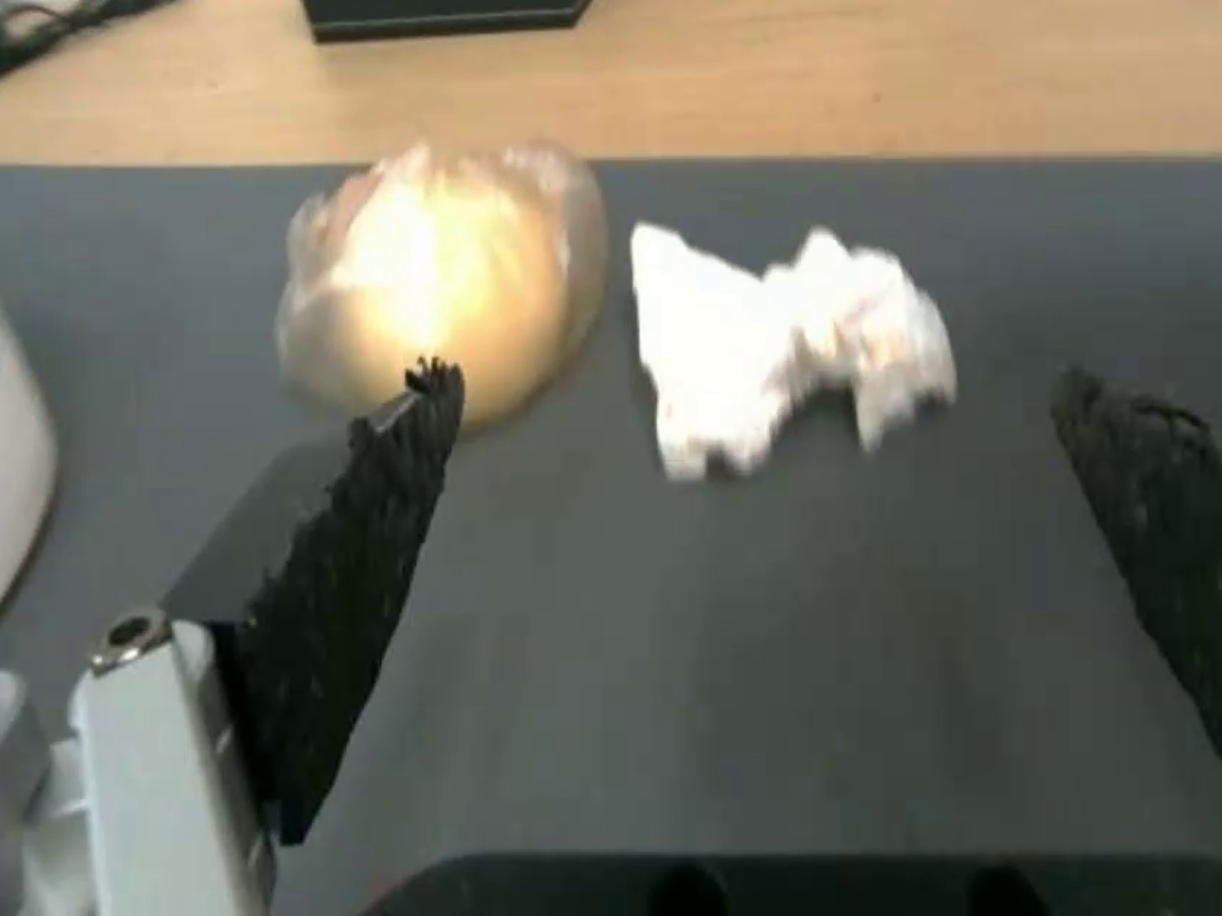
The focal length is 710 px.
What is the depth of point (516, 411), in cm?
24.9
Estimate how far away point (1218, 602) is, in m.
0.087
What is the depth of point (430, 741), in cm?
18.0
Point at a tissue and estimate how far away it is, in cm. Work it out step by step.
Pixel: (785, 341)
Opposite edges: (638, 354), (944, 320)
Apparent span = sqrt((944 - 638)**2 + (354 - 320)**2) = 308 px
Actual span ~ 9.6 cm
Depth = focal length * actual span / apparent span = 710 * 9.6 / 308 = 22.1 cm
